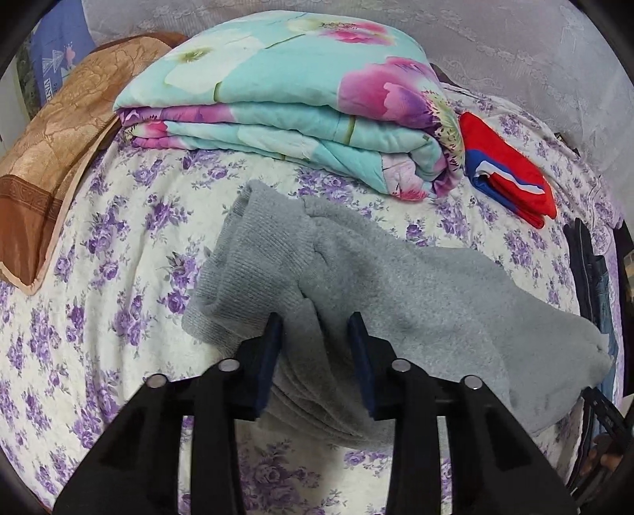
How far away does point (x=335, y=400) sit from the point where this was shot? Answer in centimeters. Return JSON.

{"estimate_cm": 11.4}

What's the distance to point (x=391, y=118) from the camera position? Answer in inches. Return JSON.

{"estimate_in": 7.8}

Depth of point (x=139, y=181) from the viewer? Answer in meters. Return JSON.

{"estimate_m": 0.212}

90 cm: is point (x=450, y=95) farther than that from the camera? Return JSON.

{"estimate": false}

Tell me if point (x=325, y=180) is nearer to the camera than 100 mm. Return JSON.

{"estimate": false}

